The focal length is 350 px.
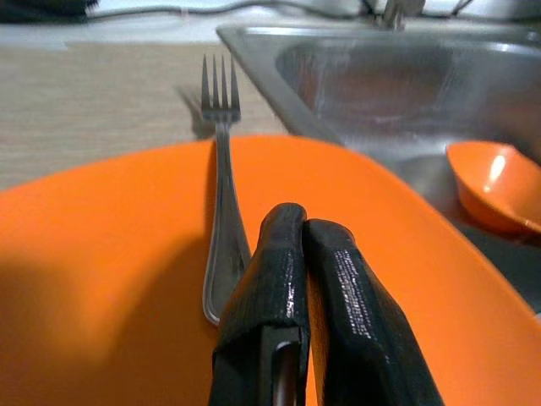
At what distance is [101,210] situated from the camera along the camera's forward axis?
14.7cm

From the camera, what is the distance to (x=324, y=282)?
70mm

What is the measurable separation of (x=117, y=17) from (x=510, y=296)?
43.9 centimetres

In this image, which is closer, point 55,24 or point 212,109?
point 212,109

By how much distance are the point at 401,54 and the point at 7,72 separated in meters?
0.45

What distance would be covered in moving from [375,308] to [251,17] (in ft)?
1.55

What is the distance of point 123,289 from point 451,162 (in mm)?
468

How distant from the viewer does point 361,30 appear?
1.546ft

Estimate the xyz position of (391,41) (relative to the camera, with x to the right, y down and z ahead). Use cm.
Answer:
(15.9, -22.5, 46.2)

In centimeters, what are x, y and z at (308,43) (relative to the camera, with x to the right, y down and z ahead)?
(4.2, -19.7, 41.3)

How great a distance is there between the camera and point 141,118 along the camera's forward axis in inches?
8.86

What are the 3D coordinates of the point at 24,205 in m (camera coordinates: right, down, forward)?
(-0.103, -0.001, 0.142)

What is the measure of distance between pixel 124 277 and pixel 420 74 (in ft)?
1.70

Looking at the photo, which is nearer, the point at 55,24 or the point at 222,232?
the point at 222,232

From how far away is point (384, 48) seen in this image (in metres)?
0.46

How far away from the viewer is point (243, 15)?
44.7 centimetres

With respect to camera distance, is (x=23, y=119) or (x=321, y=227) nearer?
(x=321, y=227)

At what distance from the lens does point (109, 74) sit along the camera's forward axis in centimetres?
27.1

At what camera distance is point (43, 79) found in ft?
0.83

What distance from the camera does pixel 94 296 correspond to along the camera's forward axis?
0.12 m

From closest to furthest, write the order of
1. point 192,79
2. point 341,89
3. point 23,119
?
point 23,119, point 192,79, point 341,89

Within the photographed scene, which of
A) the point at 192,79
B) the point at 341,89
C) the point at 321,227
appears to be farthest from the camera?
the point at 341,89
